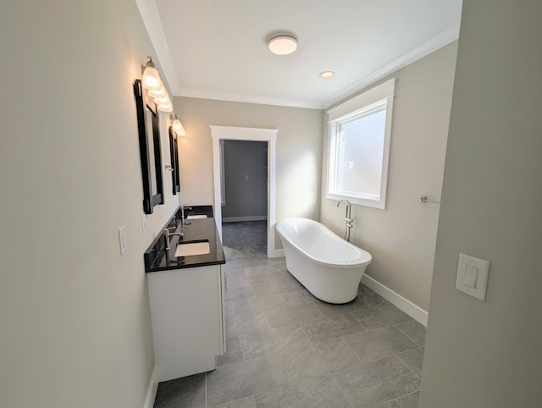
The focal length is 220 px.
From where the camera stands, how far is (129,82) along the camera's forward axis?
4.05 ft

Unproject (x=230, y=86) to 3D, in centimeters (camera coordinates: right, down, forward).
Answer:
(-56, -162, 305)

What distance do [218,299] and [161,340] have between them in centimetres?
47

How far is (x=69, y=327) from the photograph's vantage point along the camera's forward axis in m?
0.63

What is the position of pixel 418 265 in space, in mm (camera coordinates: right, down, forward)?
(1496, 621, 2236)

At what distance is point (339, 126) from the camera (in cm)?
354

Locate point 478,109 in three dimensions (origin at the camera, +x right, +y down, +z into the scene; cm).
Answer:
(62, -28, 66)

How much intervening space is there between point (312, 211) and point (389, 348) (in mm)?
2423

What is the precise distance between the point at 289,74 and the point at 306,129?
1242 mm

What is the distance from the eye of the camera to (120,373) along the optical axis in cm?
99

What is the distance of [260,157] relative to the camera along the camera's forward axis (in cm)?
682

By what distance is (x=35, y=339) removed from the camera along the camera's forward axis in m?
0.50

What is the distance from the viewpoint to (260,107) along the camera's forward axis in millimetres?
3535

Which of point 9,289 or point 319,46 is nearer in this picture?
point 9,289

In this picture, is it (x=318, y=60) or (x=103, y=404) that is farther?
(x=318, y=60)

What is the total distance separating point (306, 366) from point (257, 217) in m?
5.46

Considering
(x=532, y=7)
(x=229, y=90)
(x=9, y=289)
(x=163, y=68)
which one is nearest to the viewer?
(x=9, y=289)

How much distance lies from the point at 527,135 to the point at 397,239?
213cm

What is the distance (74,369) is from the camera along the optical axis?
0.65 m

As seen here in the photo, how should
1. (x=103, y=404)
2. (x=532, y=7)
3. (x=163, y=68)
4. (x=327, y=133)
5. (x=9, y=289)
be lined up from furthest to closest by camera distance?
(x=327, y=133) → (x=163, y=68) → (x=103, y=404) → (x=532, y=7) → (x=9, y=289)

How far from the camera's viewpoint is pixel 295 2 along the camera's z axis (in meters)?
1.56

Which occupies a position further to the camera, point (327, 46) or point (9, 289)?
point (327, 46)

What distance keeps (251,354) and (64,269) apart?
5.42 ft
